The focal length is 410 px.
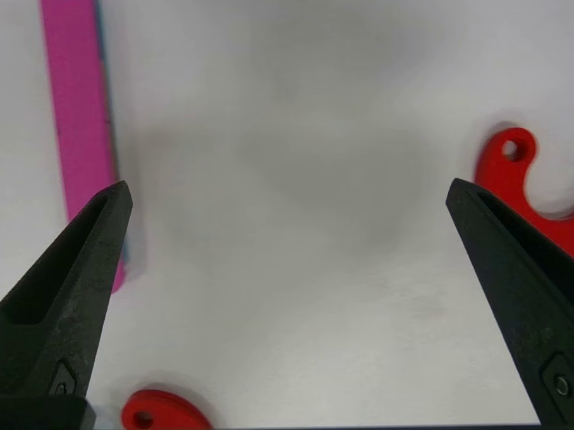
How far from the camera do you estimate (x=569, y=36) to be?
0.576 feet

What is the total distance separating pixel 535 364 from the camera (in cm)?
8.7

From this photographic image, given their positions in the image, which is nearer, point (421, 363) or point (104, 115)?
point (104, 115)

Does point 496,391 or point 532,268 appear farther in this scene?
point 496,391

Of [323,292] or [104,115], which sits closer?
[104,115]

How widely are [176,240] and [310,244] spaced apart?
2.31 inches

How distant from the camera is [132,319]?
0.179m

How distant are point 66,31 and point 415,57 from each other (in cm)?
13.9

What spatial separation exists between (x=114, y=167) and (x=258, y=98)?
0.223 ft

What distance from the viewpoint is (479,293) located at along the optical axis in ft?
0.611

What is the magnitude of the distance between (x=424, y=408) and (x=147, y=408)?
0.125m

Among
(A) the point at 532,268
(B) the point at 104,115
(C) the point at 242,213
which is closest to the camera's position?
(A) the point at 532,268

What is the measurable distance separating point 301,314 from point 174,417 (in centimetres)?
7.2

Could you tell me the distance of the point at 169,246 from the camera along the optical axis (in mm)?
176

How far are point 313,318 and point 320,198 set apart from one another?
0.054 metres

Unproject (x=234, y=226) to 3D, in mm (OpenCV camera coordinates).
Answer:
(-23, 5, 177)

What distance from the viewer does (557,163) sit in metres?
0.181

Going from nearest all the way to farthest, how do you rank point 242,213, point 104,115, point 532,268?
1. point 532,268
2. point 104,115
3. point 242,213

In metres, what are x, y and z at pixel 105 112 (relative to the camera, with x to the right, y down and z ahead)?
(-0.071, -0.040, 0.155)

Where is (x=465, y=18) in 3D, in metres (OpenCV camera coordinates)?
(0.074, -0.082, 0.172)

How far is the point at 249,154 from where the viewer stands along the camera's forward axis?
0.569 feet

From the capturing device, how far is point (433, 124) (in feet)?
0.578

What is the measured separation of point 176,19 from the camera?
16.6 cm
